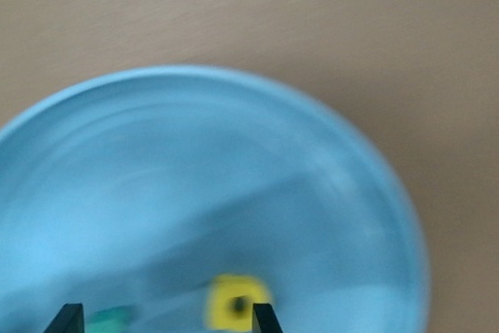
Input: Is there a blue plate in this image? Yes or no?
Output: yes
